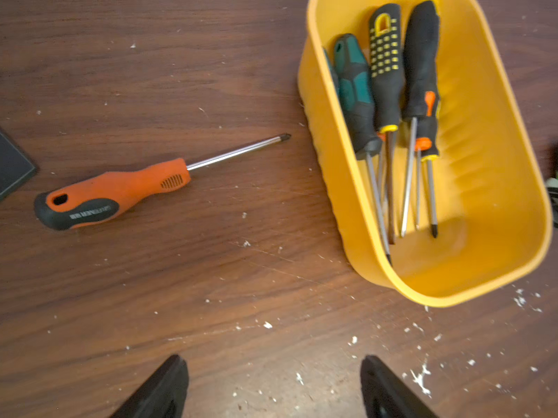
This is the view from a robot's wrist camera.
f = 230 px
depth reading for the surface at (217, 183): 206 millimetres
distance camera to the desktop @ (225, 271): 193 millimetres
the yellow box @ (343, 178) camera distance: 177 millimetres
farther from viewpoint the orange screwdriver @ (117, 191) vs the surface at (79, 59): the surface at (79, 59)
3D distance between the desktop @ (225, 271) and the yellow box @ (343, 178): 117 millimetres
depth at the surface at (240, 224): 204 millimetres
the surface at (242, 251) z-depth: 199 millimetres
